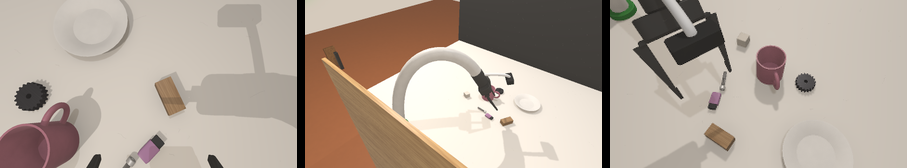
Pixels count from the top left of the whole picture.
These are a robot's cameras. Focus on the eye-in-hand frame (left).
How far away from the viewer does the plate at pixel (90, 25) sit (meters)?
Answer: Around 0.301 meters.
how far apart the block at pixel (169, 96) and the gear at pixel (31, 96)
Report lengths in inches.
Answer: It's about 10.3 inches.
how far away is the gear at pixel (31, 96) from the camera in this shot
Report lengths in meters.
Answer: Roughly 0.260 meters from the viewpoint.
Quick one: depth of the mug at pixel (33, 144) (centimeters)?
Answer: About 24.3 centimeters.
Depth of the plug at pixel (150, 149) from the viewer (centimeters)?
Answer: Depth: 23.8 centimeters.
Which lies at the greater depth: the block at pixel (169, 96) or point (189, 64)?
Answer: Point (189, 64), by depth.
